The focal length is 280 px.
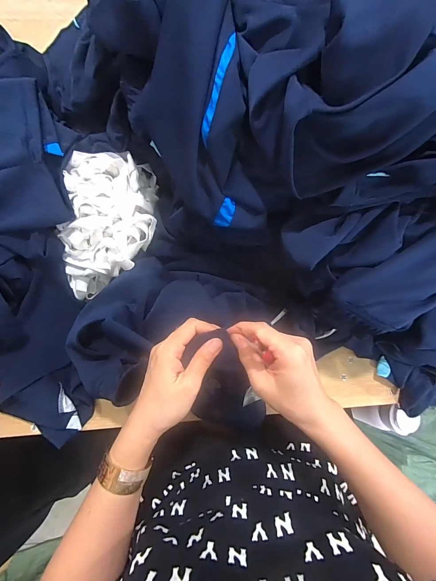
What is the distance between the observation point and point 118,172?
44.8cm

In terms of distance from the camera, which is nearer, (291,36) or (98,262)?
(291,36)

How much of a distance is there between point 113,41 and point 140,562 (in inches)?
20.41

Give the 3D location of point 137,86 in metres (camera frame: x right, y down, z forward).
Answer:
(-0.101, -0.256, 0.357)

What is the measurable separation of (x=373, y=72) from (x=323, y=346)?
13.83 inches

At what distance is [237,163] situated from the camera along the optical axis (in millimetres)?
354

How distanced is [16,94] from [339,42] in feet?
1.45

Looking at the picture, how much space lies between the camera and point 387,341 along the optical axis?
1.483 feet

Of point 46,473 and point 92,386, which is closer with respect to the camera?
point 92,386

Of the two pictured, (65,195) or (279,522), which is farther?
(65,195)

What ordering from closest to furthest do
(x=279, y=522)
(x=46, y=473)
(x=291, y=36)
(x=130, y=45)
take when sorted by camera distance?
(x=279, y=522), (x=291, y=36), (x=130, y=45), (x=46, y=473)

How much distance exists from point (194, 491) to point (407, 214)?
426 mm

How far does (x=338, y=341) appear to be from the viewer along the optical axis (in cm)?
45.3

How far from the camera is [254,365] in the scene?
0.942 feet

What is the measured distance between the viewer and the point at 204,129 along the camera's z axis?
323mm

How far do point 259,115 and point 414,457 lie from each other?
1.16 m

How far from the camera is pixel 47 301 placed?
455 mm

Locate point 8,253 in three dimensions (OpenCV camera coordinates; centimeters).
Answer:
(-29.7, -5.2, 40.4)

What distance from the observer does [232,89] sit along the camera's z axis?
0.993ft

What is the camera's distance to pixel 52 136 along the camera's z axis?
424mm

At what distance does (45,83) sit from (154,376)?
52.4cm

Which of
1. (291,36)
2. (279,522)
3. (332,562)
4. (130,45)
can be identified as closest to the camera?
(332,562)

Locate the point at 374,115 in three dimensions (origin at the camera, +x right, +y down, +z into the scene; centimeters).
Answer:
(14.7, -16.4, 26.6)
